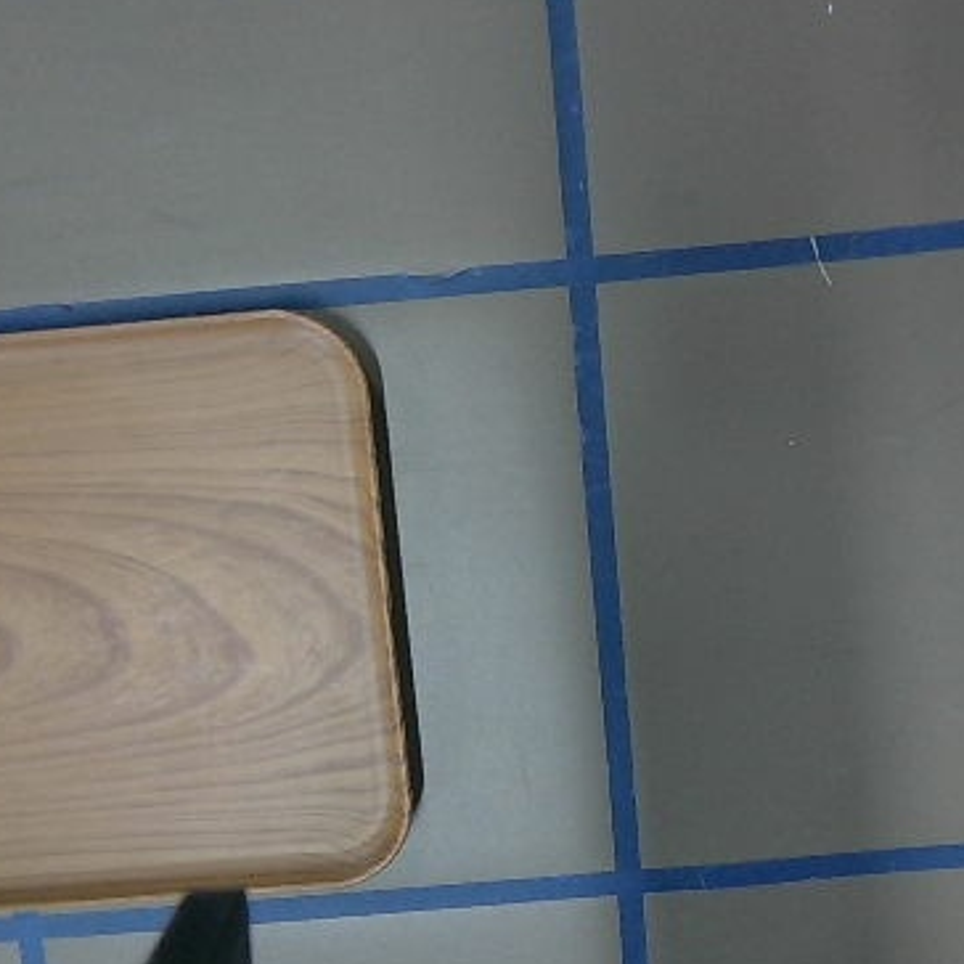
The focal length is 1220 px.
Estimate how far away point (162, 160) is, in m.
0.449
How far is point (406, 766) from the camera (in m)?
0.472
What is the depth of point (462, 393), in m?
0.460
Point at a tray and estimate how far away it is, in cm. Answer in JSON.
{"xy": [27, 605], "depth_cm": 47.3}
